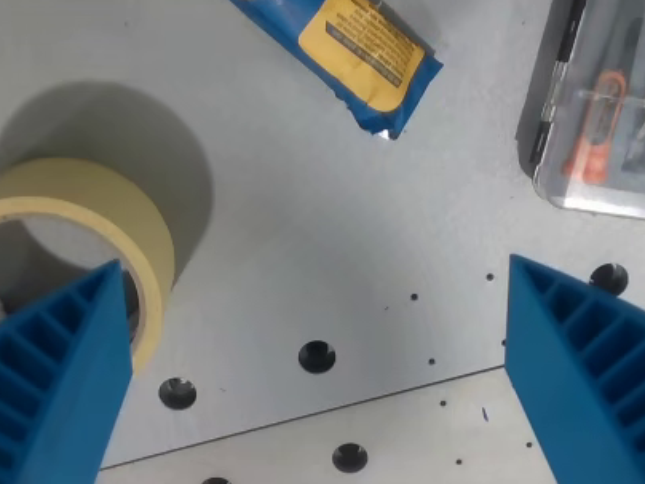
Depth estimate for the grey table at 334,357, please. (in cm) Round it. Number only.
46
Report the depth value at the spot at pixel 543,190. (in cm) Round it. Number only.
41
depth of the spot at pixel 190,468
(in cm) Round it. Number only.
48
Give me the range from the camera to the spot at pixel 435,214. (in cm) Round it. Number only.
43
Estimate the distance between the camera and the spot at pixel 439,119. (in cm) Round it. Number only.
42
